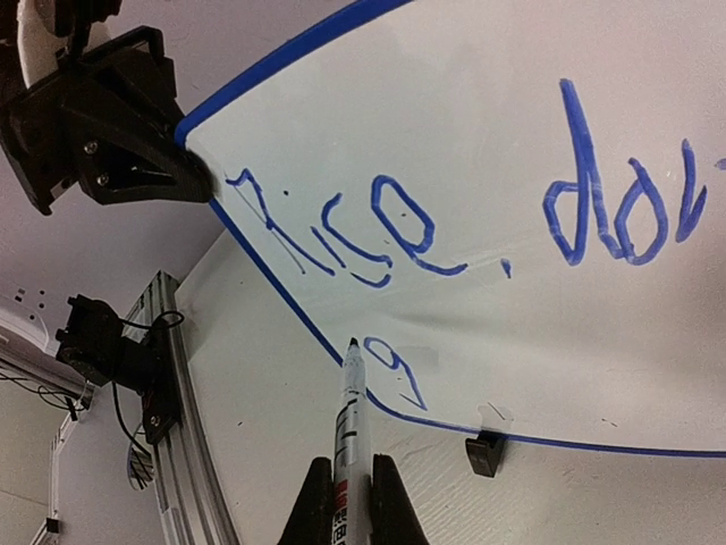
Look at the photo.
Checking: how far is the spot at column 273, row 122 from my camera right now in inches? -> 4.4
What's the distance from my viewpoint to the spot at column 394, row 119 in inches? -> 3.7
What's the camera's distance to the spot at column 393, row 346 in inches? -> 7.0
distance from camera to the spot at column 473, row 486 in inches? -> 8.1
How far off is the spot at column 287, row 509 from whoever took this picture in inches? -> 10.8
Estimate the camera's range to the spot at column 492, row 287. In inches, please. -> 4.7
